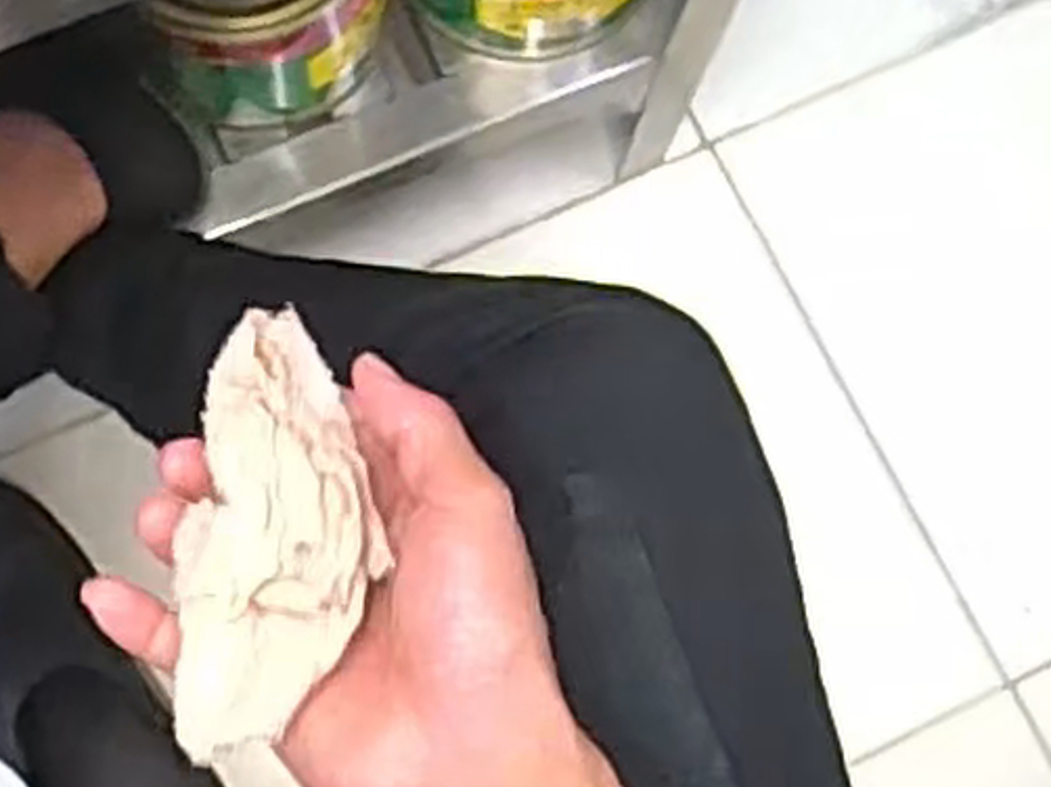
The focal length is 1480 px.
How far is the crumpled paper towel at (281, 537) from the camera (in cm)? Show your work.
Opposite edges: (284, 309), (276, 740)
Actual size ≈ 12.0 cm
Size in the image = √((284 - 276)² + (740 - 309)²) = 431 px
Depth = focal length · actual size / size in the image = 1480 · 12.0 / 431 = 41.2 cm
